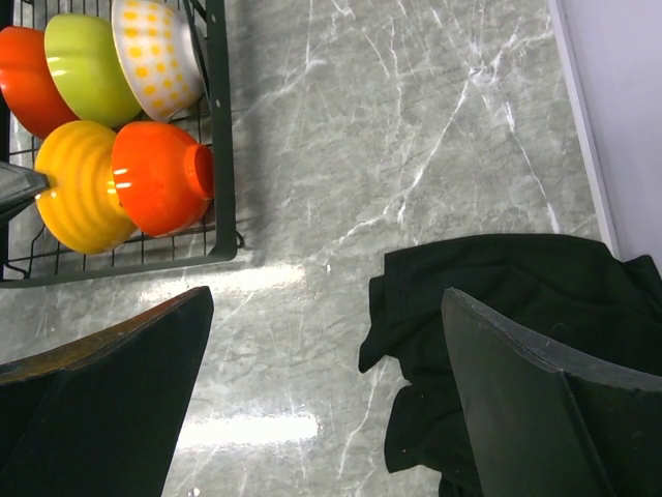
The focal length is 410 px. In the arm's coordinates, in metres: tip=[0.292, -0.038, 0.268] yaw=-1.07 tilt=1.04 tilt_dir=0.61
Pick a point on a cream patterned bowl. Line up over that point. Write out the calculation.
Cream patterned bowl: at (152, 36)
Going straight down, the gripper lands at: (383, 303)
Error right in the picture ≈ -0.191 m
Error up in the picture ≈ 0.234 m
Picture right, in the arm's axes = (cos(yaw), sin(yaw)) = (cos(-1.07), sin(-1.07)) = (0.480, -0.877)
Picture up, in the arm's axes = (-sin(yaw), cos(yaw)) = (0.877, 0.480)
Move = error right · picture right + error up · picture up = -0.191 · (0.480, -0.877) + 0.234 · (0.877, 0.480) = (0.114, 0.280) m
Target = tip + move = (0.292, -0.038) + (0.114, 0.280) = (0.406, 0.242) m
Length of the move = √(0.114² + 0.280²) = 0.302 m
Lined up to begin with (within 0.02 m)? 0.302 ≥ 0.02, so no
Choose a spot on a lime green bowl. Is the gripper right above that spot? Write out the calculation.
Lime green bowl: at (81, 56)
Going straight down, the gripper lands at: (383, 303)
Error right in the picture ≈ -0.267 m
Error up in the picture ≈ 0.227 m
Picture right, in the arm's axes = (cos(yaw), sin(yaw)) = (cos(-1.07), sin(-1.07)) = (0.480, -0.877)
Picture up, in the arm's axes = (-sin(yaw), cos(yaw)) = (0.877, 0.480)
Move = error right · picture right + error up · picture up = -0.267 · (0.480, -0.877) + 0.227 · (0.877, 0.480) = (0.071, 0.343) m
Target = tip + move = (0.292, -0.038) + (0.071, 0.343) = (0.363, 0.305) m
Length of the move = √(0.071² + 0.343²) = 0.350 m
Lined up (within 0.02 m)? 0.350 ≥ 0.02, so no
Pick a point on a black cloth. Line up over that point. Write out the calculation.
Black cloth: at (560, 285)
Going straight down, the gripper lands at: (383, 303)
Error right in the picture ≈ 0.155 m
Error up in the picture ≈ 0.015 m
Picture right, in the arm's axes = (cos(yaw), sin(yaw)) = (cos(-1.07), sin(-1.07)) = (0.480, -0.877)
Picture up, in the arm's axes = (-sin(yaw), cos(yaw)) = (0.877, 0.480)
Move = error right · picture right + error up · picture up = 0.155 · (0.480, -0.877) + 0.015 · (0.877, 0.480) = (0.088, -0.129) m
Target = tip + move = (0.292, -0.038) + (0.088, -0.129) = (0.380, -0.167) m
Length of the move = √(0.088² + (-0.129)²) = 0.156 m
Lined up to begin with (within 0.02 m)? 0.156 ≥ 0.02, so no
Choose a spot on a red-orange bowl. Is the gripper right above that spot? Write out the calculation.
Red-orange bowl: at (161, 168)
Going straight down, the gripper lands at: (383, 303)
Error right in the picture ≈ -0.183 m
Error up in the picture ≈ 0.116 m
Picture right, in the arm's axes = (cos(yaw), sin(yaw)) = (cos(-1.07), sin(-1.07)) = (0.480, -0.877)
Picture up, in the arm's axes = (-sin(yaw), cos(yaw)) = (0.877, 0.480)
Move = error right · picture right + error up · picture up = -0.183 · (0.480, -0.877) + 0.116 · (0.877, 0.480) = (0.014, 0.216) m
Target = tip + move = (0.292, -0.038) + (0.014, 0.216) = (0.306, 0.178) m
Length of the move = √(0.014² + 0.216²) = 0.216 m
Lined up (within 0.02 m)? 0.216 ≥ 0.02, so no
